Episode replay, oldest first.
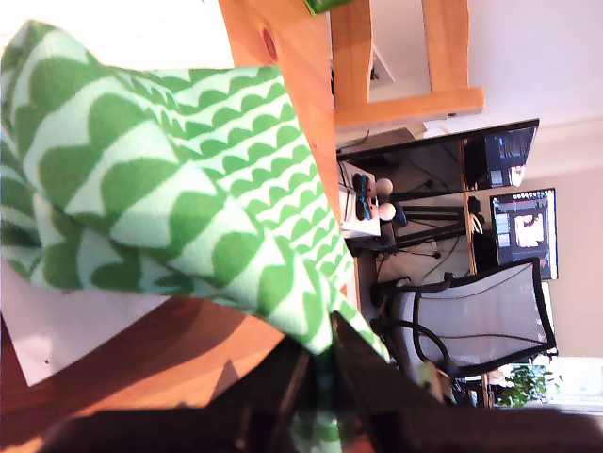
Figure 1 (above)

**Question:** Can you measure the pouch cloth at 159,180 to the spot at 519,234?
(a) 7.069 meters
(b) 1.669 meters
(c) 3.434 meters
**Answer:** (c) 3.434 meters

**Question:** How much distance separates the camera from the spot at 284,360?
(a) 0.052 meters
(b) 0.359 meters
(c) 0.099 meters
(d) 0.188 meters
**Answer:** (c) 0.099 meters

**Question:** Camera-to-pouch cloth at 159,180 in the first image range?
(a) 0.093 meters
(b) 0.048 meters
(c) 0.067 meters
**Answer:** (a) 0.093 meters

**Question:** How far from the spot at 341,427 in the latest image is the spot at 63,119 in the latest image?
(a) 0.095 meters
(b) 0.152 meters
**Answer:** (a) 0.095 meters

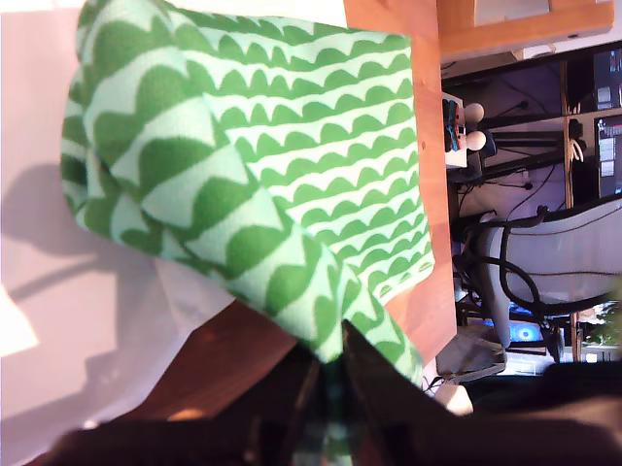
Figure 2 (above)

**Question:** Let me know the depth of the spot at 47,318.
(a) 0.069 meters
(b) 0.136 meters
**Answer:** (b) 0.136 meters

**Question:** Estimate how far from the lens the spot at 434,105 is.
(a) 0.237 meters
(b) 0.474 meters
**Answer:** (b) 0.474 meters

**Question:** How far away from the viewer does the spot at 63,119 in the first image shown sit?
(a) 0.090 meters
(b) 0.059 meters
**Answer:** (a) 0.090 meters

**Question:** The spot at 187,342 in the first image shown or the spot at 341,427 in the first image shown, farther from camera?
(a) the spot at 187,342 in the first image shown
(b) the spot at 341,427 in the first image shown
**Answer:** (a) the spot at 187,342 in the first image shown

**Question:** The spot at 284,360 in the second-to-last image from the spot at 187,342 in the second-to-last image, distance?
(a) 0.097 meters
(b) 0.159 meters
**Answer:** (b) 0.159 meters

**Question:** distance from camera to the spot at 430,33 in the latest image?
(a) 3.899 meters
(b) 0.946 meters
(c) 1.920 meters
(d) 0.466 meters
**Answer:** (d) 0.466 meters

